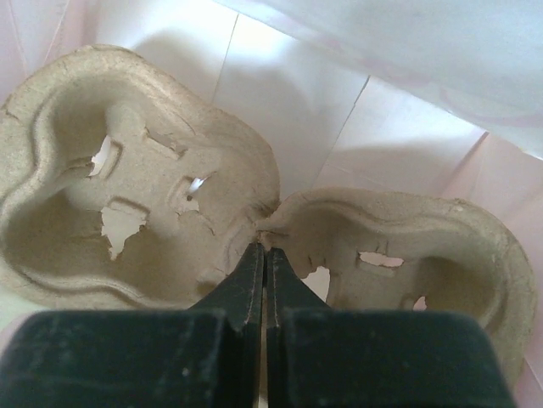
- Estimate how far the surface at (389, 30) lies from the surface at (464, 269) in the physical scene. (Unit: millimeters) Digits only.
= 128
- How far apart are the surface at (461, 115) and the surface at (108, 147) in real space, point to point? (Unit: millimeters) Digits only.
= 191
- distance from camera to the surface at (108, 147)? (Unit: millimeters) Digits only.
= 148
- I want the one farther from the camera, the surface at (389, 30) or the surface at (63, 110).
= surface at (389, 30)
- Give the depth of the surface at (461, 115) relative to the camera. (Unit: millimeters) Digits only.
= 192
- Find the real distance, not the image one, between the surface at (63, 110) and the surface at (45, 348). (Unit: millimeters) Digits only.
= 117
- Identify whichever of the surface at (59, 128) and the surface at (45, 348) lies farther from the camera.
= surface at (59, 128)
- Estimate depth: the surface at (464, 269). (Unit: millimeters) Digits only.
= 130
